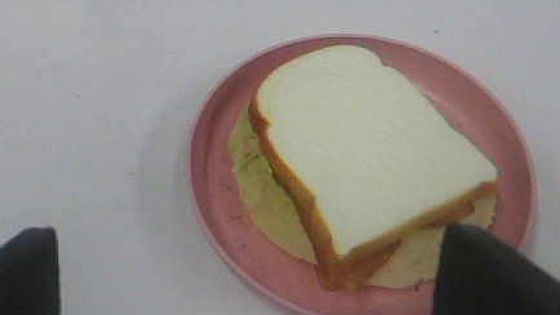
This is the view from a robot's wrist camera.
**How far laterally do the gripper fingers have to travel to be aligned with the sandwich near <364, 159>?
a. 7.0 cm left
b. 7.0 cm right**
b

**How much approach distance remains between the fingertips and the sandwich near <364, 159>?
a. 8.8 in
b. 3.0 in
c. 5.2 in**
a

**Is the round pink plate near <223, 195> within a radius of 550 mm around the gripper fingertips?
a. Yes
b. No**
a

